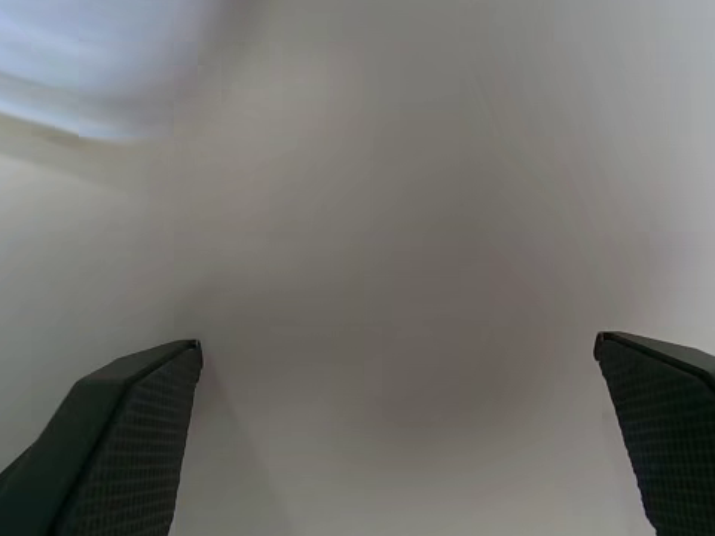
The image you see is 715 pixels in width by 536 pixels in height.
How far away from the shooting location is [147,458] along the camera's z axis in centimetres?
7.5

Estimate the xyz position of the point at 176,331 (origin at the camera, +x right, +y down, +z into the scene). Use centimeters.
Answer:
(-3.2, 1.1, 10.4)

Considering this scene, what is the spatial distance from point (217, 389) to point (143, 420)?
31 millimetres

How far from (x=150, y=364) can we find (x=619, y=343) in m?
0.07

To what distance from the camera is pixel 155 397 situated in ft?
0.26

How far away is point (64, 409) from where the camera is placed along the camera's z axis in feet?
0.22

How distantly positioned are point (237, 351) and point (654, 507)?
7.2 centimetres

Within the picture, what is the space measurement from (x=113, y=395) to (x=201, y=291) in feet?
0.12

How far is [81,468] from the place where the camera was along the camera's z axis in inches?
2.33

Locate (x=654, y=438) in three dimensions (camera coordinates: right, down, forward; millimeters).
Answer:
(43, 25, 84)

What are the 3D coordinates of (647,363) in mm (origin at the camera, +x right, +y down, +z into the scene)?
(43, 14, 86)

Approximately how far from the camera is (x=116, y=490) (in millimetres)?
65

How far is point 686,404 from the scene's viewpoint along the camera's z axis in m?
0.08

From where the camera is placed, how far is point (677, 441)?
7.8cm

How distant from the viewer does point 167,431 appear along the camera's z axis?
0.08 meters

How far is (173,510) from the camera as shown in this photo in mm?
85

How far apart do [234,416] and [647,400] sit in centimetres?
6.9
